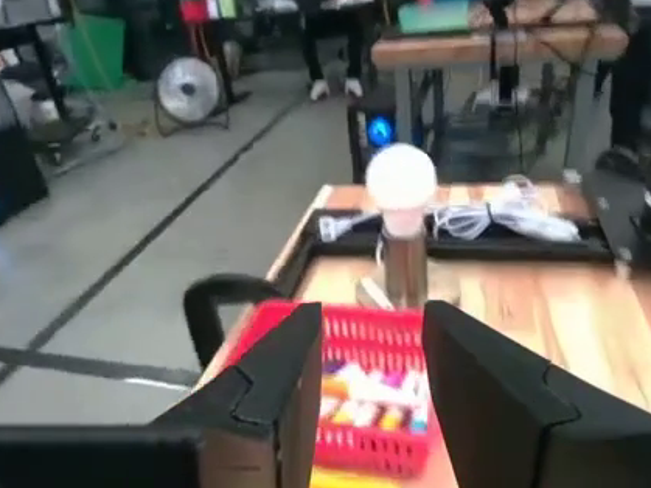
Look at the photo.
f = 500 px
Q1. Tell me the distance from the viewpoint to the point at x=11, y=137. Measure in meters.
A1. about 2.94 meters

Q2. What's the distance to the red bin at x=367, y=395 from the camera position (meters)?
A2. about 0.36 meters

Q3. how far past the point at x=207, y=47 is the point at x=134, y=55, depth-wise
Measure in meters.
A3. about 0.76 meters

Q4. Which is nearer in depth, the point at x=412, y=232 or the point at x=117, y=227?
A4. the point at x=412, y=232

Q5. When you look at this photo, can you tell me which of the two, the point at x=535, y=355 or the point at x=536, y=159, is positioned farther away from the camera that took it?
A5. the point at x=536, y=159

